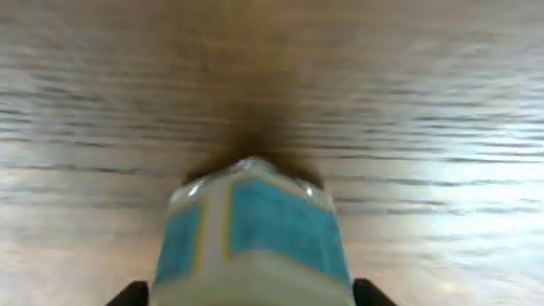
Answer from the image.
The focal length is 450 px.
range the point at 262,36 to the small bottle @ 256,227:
3.8 centimeters
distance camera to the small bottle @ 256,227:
8.4 centimeters
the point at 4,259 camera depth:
12.6 centimeters
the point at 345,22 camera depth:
8.9 centimeters
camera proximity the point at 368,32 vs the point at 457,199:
the point at 368,32
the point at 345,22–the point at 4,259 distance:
11.3 centimeters
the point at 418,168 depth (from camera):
11.0 centimeters
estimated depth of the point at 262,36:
9.1 centimeters
